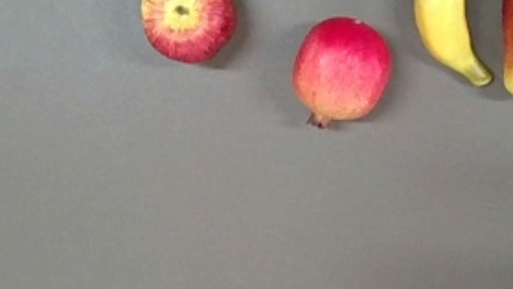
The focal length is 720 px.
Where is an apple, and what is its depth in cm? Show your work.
Position in the image: (188, 8)
Endpoints: (142, 15), (236, 15)
Apparent span = 236 − 142 = 94 px
Real span ≈ 7.0 cm
Depth = focal length × real span / apparent span = 720 × 7.0 / 94 = 53.6 cm
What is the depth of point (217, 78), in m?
0.603
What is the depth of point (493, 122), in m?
0.597
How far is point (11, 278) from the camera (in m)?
0.644
